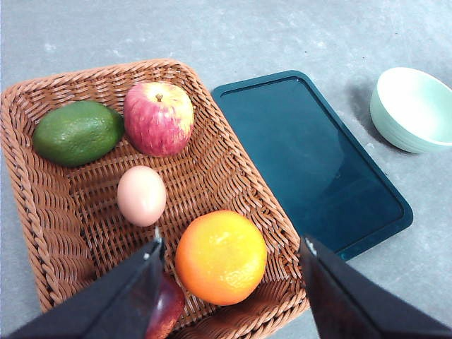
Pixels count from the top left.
Q1. What's the grasp width for the avocado? Report lengths in metres.
A1. It's about 0.056 m across.

Q2. Does the width of the orange exceed 0.2 m? Return a boolean.
A2. false

Q3. Any idea how wide the egg is? Report lengths in metres.
A3. I'd say 0.043 m.

Q4. Verify: width of the apple near <159, 118> > 0.089 m? Return a boolean.
A4. false

Q5. Report the point-to-point distance between the orange near <222, 251> and the apple near <159, 118>. Report lengths in metres.
A5. They're about 0.138 m apart.

